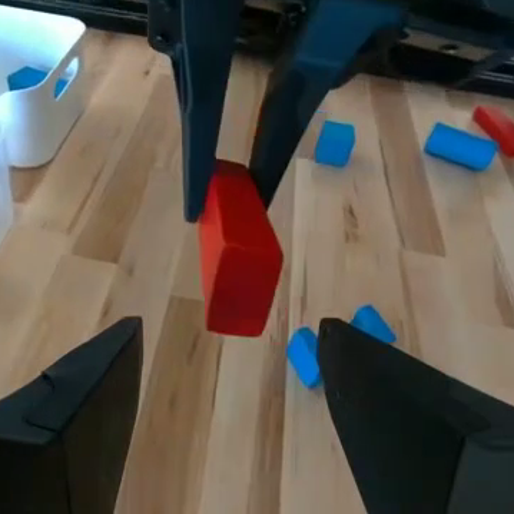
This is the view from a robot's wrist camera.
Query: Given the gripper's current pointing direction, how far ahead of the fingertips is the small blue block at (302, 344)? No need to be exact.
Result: About 16 cm
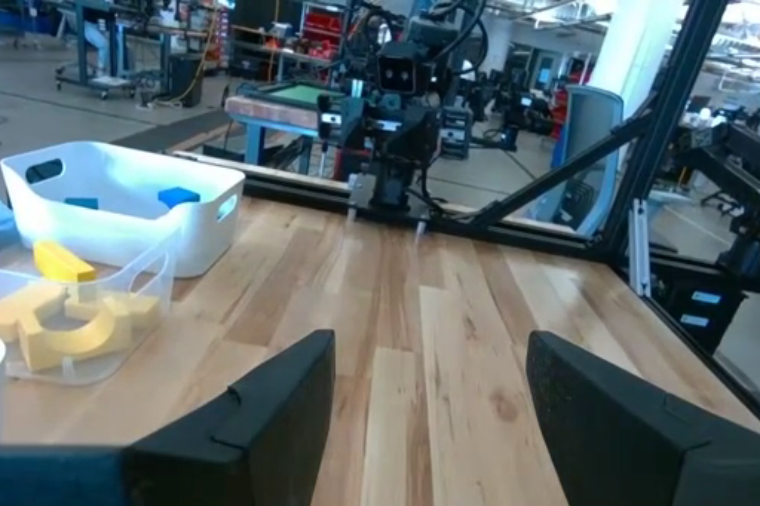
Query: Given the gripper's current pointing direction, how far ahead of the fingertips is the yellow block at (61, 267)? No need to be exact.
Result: About 26 cm
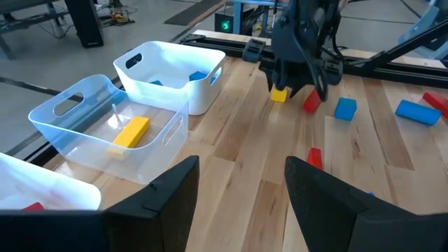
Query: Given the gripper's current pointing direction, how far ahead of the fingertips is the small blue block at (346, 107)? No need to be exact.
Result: About 32 cm
